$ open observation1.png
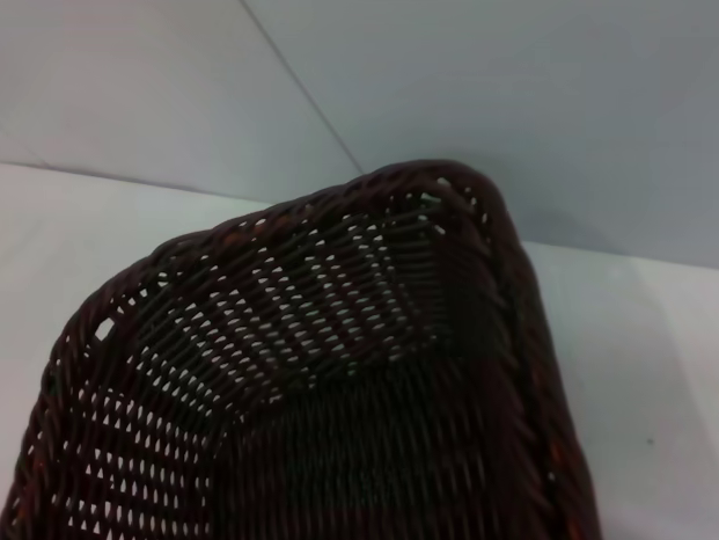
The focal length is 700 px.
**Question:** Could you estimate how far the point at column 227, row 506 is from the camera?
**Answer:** Approx. 34.9 centimetres

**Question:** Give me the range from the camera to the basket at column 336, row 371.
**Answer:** Approx. 36.5 centimetres

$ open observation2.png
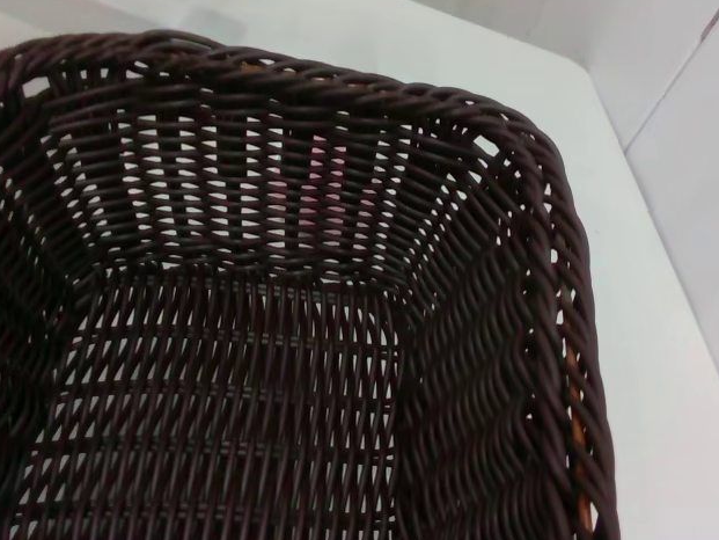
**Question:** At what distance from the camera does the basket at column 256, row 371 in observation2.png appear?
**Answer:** Approx. 34.5 centimetres

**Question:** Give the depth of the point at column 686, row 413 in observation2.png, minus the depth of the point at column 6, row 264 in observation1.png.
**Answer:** -15.3 centimetres

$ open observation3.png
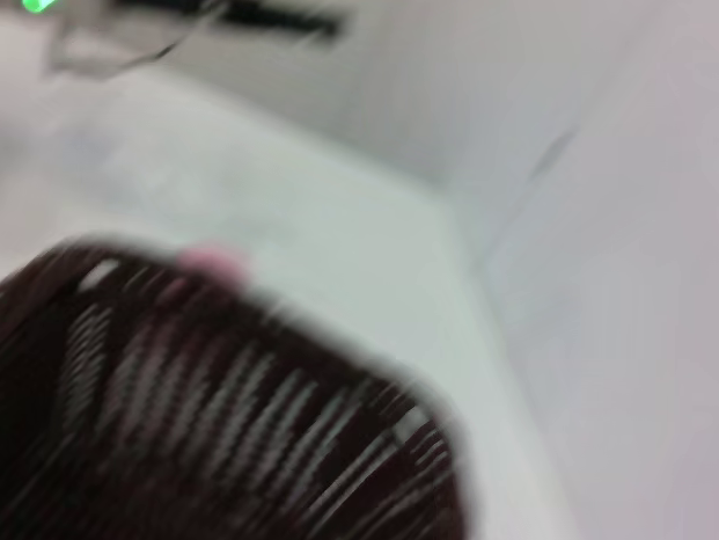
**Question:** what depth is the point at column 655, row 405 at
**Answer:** Approx. 43.5 centimetres

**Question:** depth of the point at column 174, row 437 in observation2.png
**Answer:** Approx. 31.2 centimetres

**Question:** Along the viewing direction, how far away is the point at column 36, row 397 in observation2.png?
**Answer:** Approx. 30.7 centimetres

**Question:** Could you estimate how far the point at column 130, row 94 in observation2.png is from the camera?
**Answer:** Approx. 29.3 centimetres

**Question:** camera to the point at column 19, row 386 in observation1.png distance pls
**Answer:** Approx. 48.0 centimetres

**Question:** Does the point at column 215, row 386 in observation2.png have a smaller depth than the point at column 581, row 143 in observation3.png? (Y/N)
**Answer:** Y

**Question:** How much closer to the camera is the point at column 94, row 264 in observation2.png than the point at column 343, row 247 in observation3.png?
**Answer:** 33.2 centimetres

